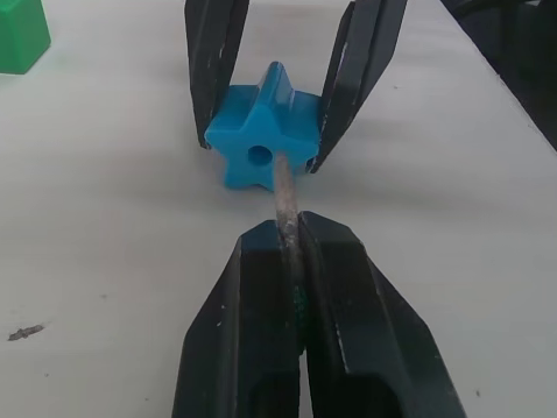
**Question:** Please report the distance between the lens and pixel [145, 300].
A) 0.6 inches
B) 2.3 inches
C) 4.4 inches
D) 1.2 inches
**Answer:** C

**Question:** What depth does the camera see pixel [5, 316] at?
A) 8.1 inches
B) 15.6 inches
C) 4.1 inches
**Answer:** C

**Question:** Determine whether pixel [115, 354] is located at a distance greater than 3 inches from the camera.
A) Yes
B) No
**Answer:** A

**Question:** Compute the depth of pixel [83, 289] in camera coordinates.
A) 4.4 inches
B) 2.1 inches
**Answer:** A

